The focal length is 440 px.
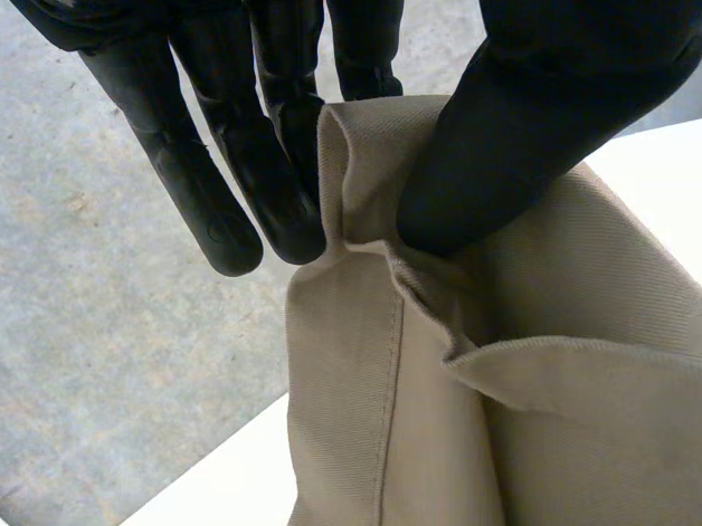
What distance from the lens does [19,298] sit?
22.84 inches

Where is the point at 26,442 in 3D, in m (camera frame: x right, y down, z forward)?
(-0.444, 0.247, 0.592)

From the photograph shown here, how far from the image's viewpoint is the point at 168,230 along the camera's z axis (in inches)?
25.21

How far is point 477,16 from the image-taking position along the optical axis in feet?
2.647

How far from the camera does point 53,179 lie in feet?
1.924

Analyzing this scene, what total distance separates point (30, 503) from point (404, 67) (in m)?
0.873

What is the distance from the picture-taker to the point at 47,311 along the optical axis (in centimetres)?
59.2

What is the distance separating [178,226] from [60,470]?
1.252 feet

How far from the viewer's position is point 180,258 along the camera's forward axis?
649 mm

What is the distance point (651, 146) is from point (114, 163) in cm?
87.5

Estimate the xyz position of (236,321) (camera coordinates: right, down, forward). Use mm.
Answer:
(-179, 91, 683)

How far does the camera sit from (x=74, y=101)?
58.9 cm

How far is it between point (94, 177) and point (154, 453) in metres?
0.414

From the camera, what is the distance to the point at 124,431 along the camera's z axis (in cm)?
63.4

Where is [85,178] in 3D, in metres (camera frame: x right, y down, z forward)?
(-0.365, -0.117, 0.600)

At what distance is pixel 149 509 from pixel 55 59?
63.8cm

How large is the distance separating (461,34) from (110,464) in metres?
0.914

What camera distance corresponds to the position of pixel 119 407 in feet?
2.065
